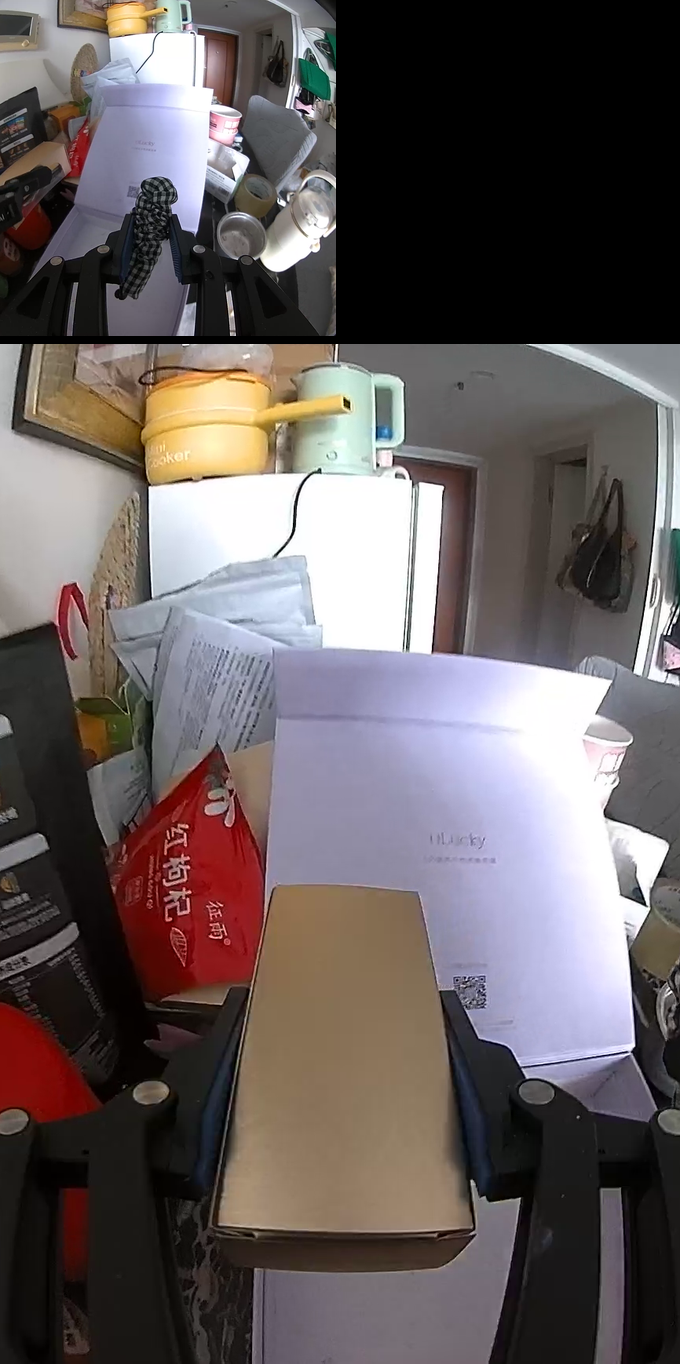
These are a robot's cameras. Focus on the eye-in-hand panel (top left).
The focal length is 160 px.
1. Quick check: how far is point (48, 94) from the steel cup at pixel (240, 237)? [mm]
~642 mm.
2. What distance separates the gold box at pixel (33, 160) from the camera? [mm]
~119 mm.
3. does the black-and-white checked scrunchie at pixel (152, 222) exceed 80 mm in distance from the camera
Yes.
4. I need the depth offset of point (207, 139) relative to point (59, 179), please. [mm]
~123 mm.
